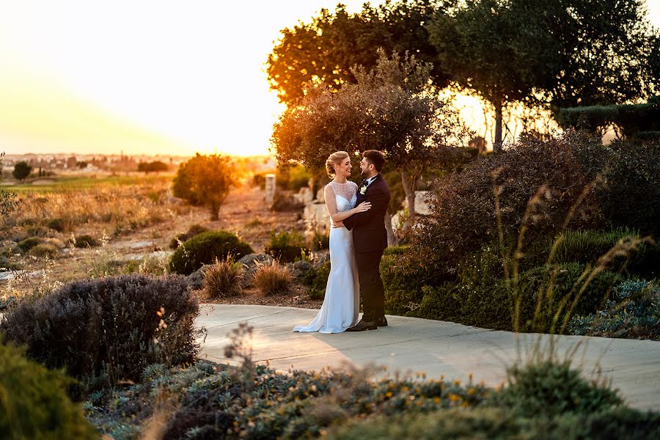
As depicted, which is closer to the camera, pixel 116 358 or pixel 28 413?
pixel 28 413

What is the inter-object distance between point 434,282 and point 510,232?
1.43m

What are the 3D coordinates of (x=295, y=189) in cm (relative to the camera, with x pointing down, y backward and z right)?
(-145, -3322, -162)

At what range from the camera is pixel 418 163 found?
1445cm

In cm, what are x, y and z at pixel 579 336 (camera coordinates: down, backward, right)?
(121, -723, 258)

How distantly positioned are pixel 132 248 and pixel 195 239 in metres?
6.96

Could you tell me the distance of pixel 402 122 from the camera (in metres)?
13.5

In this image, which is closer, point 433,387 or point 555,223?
point 433,387

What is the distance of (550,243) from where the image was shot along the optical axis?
9.45m

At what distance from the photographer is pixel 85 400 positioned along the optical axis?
6.66 metres

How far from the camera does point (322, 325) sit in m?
8.90

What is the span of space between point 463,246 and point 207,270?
529 cm

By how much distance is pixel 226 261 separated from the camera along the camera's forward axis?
14.0 meters

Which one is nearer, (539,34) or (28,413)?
(28,413)

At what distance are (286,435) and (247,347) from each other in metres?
3.05

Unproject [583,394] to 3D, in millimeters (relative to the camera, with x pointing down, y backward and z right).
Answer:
(1083, -4344, 1576)

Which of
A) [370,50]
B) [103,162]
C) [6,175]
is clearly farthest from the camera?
[103,162]

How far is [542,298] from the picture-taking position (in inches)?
332

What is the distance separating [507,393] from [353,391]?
104 cm

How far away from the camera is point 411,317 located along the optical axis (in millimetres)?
9570

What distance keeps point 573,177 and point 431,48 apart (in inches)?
561

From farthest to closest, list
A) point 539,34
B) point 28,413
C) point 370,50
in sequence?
1. point 370,50
2. point 539,34
3. point 28,413

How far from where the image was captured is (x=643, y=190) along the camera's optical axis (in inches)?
431
